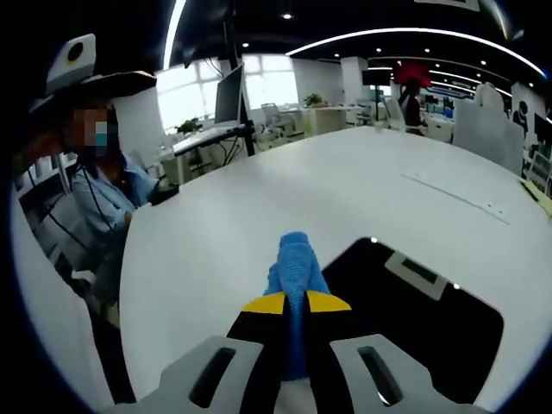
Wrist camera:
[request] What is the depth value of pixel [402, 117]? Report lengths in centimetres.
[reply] 143.5 centimetres
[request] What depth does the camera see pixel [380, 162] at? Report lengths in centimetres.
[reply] 41.7 centimetres
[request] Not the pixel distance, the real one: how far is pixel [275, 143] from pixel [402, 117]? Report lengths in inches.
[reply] 120.0 inches
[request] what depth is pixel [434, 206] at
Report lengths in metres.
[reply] 0.238 metres
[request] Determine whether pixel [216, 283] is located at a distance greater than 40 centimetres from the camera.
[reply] no
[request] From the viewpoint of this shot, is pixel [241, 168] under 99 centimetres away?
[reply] yes
